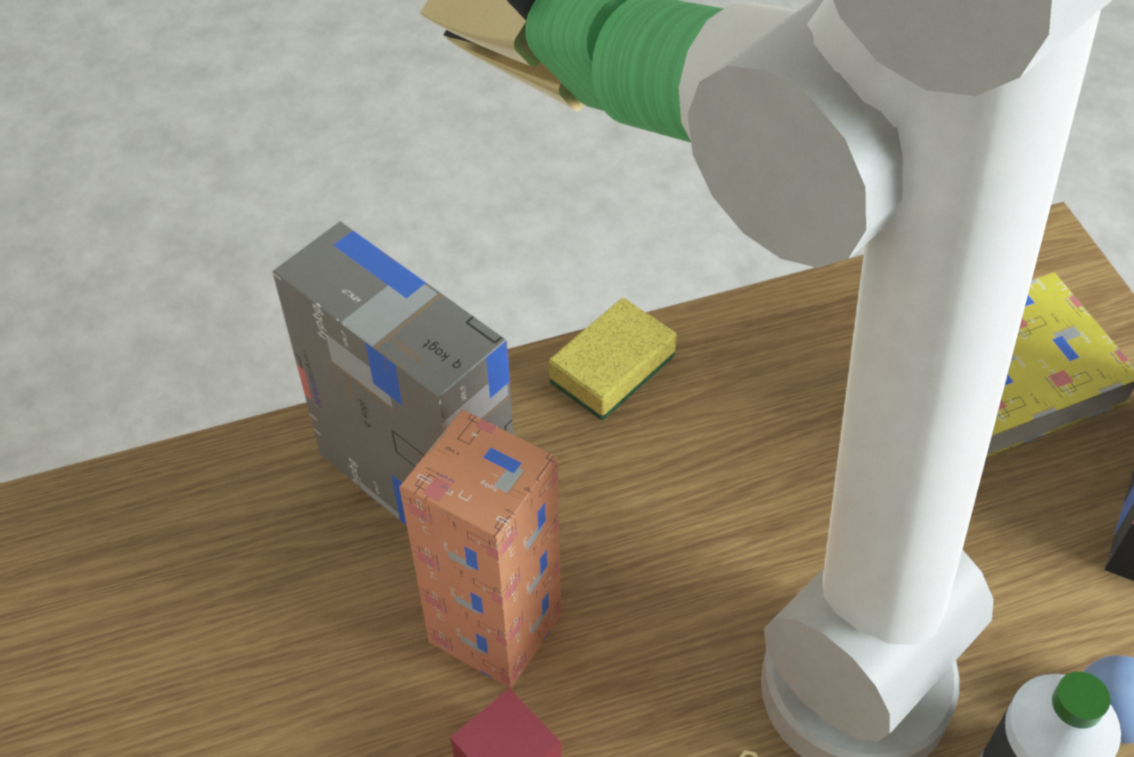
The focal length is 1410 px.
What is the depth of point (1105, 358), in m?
1.094
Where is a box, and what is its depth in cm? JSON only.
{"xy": [384, 360], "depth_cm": 87.6}
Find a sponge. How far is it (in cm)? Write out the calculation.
Location: (612, 358)
Endpoints: (568, 396), (654, 319)
Apparent span = √((654 - 568)² + (396 - 319)²) = 115 px
Physical span ≈ 9.4 cm
Distance from the camera = focal length · physical span / apparent span = 1410 · 9.4 / 115 = 115.3 cm
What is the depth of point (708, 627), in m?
0.994
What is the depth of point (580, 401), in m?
1.107
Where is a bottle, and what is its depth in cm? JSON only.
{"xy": [1058, 720], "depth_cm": 82.8}
